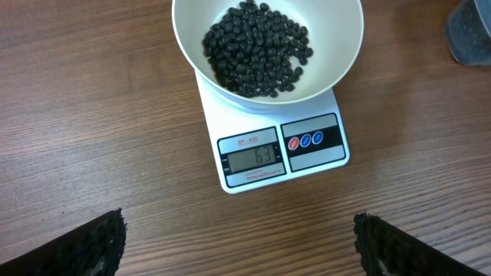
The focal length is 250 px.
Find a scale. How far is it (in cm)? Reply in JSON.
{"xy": [277, 146], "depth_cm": 28.0}
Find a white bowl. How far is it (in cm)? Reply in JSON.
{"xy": [331, 18], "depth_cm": 25.6}
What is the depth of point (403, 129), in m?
0.315
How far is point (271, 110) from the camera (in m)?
0.278
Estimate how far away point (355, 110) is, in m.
0.315
